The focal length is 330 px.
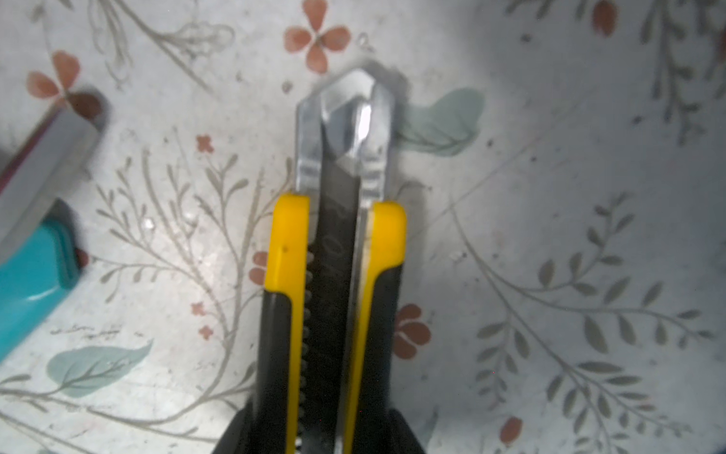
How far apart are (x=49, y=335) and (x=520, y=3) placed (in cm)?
13.4

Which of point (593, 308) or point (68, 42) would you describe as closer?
point (68, 42)

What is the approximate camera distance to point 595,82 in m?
0.078

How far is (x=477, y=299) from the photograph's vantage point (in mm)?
88

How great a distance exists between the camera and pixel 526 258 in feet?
0.285

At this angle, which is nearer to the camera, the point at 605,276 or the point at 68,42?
the point at 68,42

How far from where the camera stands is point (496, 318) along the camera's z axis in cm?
9.0

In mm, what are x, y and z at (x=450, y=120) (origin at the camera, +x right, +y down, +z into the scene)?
(18, -22, 76)

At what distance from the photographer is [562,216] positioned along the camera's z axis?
85 mm

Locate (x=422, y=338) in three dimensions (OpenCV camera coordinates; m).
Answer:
(0.015, 0.028, 0.089)

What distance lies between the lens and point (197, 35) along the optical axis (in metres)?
0.064

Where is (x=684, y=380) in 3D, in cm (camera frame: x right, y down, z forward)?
(9.0, 4.1, 10.3)

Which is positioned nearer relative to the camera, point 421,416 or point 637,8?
point 637,8

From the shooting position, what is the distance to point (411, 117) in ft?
0.243

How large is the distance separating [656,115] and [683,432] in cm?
9.1

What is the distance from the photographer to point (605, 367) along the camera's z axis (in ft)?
0.324

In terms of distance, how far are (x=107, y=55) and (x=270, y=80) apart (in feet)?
0.111

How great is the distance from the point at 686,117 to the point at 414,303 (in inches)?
2.77

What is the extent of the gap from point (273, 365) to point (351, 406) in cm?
2.0

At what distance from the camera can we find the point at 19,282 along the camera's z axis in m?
0.063

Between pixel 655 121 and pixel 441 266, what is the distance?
5.4 centimetres
